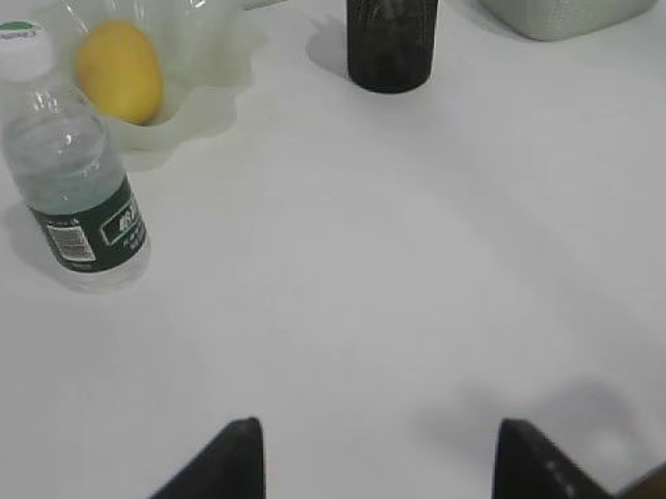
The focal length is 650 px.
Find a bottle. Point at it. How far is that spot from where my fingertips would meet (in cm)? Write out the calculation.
Where the fingertips would meet: at (378, 483), depth ≈ 12.0 cm
Bottle: at (63, 161), depth ≈ 35.9 cm
Forward = object depth − fingertip depth = 35.9 − 12.0 = 23.9 cm
Right of the fingertips ≈ -16.8 cm
Down from the fingertips ≈ -10.8 cm
Distance = √(forward² + right² + down²) = √(23.9² + (-16.8)² + (-10.8)²) = 31.1 cm
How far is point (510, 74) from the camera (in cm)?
59.7
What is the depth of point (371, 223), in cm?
48.0
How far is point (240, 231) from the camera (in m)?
0.475
